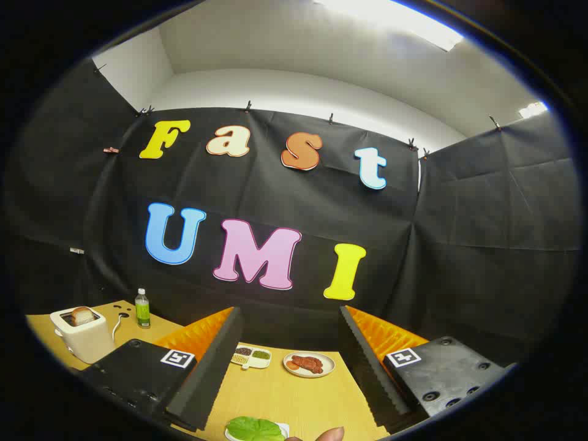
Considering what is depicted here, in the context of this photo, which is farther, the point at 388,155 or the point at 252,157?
the point at 388,155

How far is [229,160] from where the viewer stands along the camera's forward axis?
0.976 metres

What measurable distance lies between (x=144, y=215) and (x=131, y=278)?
402 mm

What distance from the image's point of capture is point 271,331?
76.2 centimetres

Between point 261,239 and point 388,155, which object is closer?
point 261,239

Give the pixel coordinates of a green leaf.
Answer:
[255,428]

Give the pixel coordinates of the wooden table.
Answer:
(289, 398)

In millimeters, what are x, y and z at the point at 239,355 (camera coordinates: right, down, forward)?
(-201, 563, 555)

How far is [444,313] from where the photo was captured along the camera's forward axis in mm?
622

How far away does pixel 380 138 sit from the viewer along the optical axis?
46.11 inches

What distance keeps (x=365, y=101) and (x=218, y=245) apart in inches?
72.68

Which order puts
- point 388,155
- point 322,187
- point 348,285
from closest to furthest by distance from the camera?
1. point 348,285
2. point 322,187
3. point 388,155

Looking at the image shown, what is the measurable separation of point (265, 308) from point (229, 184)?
2.255 feet

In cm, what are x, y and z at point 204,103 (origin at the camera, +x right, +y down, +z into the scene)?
(-74.1, -112.1, 127.5)

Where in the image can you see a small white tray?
(282,428)

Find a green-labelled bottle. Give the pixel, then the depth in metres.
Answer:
(143, 309), 0.564 metres

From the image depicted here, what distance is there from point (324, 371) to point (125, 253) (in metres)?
1.137

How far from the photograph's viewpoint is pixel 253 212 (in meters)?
0.906

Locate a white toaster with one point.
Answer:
(82, 336)

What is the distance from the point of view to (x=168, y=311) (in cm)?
74.3

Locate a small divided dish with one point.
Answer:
[251, 357]

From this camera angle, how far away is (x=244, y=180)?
94.7 cm

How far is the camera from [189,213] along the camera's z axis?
87.0cm
